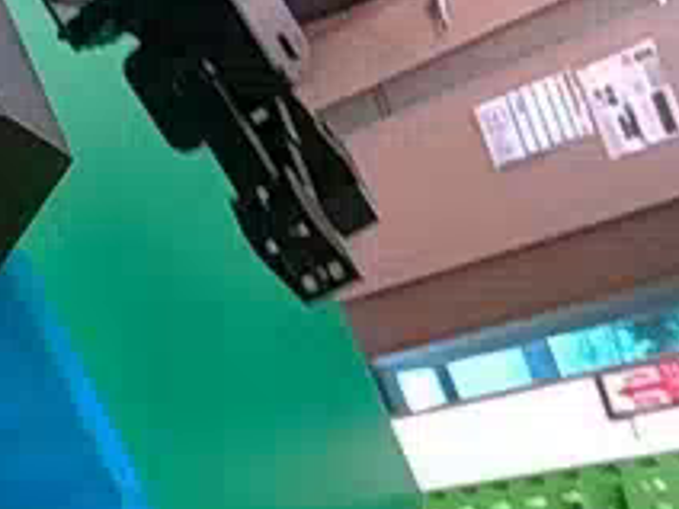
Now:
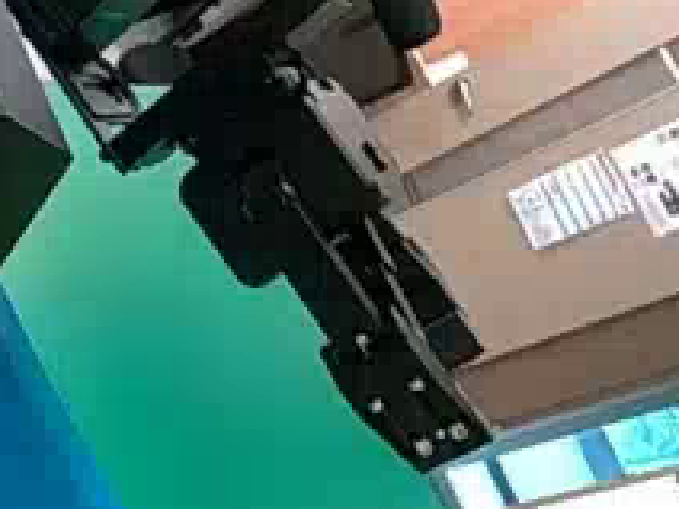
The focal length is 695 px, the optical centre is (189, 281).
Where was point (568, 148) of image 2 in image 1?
[537, 66]
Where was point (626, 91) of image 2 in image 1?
[597, 10]
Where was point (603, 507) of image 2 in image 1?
[528, 404]
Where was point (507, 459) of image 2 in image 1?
[456, 365]
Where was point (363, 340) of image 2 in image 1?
[264, 196]
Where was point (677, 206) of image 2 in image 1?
[634, 129]
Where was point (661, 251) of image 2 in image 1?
[614, 173]
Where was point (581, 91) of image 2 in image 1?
[556, 7]
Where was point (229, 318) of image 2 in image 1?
[184, 210]
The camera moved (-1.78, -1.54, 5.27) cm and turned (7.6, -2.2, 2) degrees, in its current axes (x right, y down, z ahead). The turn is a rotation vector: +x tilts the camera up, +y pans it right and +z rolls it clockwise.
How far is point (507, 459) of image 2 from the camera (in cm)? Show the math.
Same point in image 1: (456, 365)
Lens distortion: small
With the camera's turn undone = (456, 365) rotated by (-7.6, 2.2, -2) degrees = (499, 452)
Parallax in x = 499 - 507 = -8 px, too small to triangulate
Depth: about 258.9 cm
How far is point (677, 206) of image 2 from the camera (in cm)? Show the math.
Same point in image 1: (634, 129)
Lens distortion: too large to triangulate
Depth: about 207.2 cm
